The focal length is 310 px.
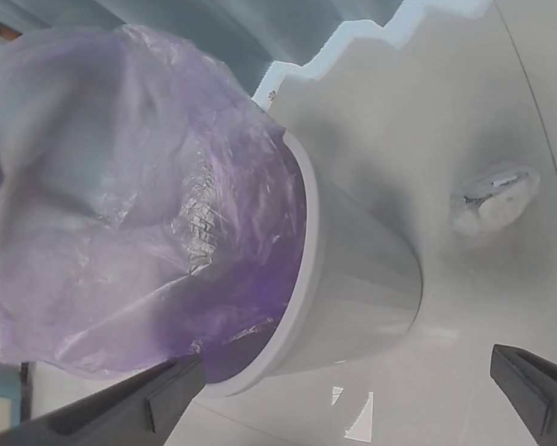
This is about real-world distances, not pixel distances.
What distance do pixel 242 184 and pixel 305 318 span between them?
0.324 ft

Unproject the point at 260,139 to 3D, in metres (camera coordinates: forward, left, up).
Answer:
(0.214, 0.013, 0.057)

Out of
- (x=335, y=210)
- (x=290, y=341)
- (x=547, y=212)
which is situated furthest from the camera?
(x=547, y=212)

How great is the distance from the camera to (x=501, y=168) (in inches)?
10.99

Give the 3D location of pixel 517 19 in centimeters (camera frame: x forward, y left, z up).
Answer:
(30.5, -32.4, 29.4)

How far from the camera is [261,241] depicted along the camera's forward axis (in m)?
0.233

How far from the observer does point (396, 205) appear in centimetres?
38.9

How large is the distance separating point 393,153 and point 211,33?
1.640ft

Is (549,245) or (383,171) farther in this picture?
(383,171)

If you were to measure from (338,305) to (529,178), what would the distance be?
0.741 ft

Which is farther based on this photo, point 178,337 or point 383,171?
point 383,171

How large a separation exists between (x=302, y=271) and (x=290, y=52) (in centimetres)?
60.3

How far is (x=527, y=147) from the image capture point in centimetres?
27.0

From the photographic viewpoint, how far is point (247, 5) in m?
0.546

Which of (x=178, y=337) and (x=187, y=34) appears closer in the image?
(x=178, y=337)

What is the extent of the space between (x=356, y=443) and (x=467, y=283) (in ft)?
0.796

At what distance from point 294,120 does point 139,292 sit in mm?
488

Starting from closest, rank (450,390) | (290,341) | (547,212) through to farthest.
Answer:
(290,341) → (547,212) → (450,390)

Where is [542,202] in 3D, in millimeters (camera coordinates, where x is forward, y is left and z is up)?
(246, -266, 19)

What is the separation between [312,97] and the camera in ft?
1.982

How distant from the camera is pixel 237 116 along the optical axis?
0.216 metres

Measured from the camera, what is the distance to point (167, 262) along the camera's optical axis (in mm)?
234

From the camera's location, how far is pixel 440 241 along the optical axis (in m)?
0.329
